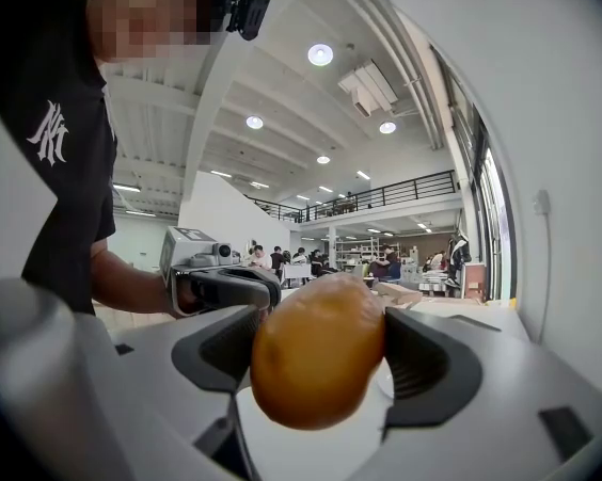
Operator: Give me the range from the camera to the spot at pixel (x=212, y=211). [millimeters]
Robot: 4069 mm
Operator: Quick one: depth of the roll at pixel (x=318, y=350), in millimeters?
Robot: 79 mm
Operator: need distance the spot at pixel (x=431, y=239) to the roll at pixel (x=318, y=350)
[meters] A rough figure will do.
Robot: 6.52 m
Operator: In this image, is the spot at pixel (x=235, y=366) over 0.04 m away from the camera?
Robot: yes
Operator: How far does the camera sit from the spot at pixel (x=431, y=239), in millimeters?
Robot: 4681 mm
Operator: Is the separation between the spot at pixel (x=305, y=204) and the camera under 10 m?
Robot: yes
